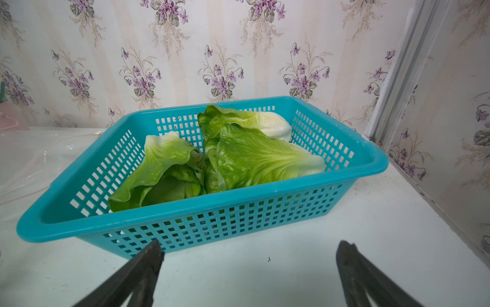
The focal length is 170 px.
Question: Does the teal basket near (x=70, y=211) lie left or right of the jaws?
Answer: Left.

Question: Compute the distance along the gripper's forward axis from the finger tips to the teal basket.
Answer: 6.7cm.

